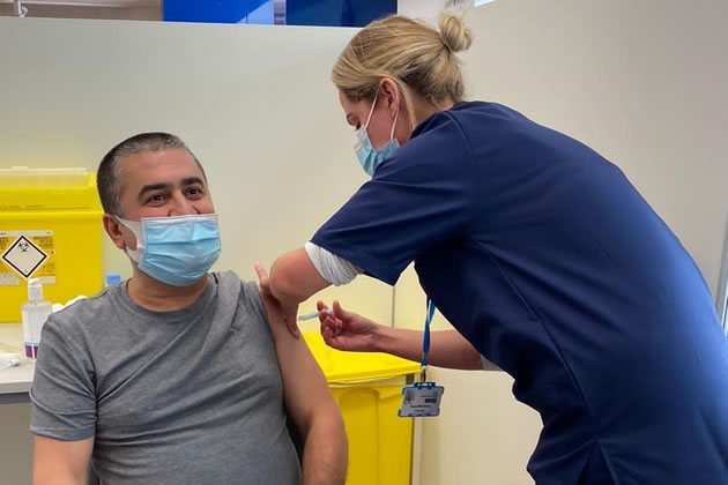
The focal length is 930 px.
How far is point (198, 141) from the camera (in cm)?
260.6
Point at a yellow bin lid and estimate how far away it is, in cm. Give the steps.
Location: (356, 363)
Edges: (311, 351), (418, 371)
Size in the image = sqrt((418 - 311)^2 + (371 - 351)^2) = 109 px
Real size ≈ 28.3 cm
Distance = focal length * real size / size in the image = 930 * 28.3 / 109 = 241.5 cm
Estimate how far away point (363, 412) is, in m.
2.423
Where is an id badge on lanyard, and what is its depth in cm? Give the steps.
Location: (422, 388)
Edges: (418, 417), (431, 300)
Size in the image = sqrt((431 - 418)^2 + (417 - 300)^2) = 118 px
Real size ≈ 23.8 cm
Distance = focal length * real size / size in the image = 930 * 23.8 / 118 = 187.6 cm
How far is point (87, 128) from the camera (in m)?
2.532
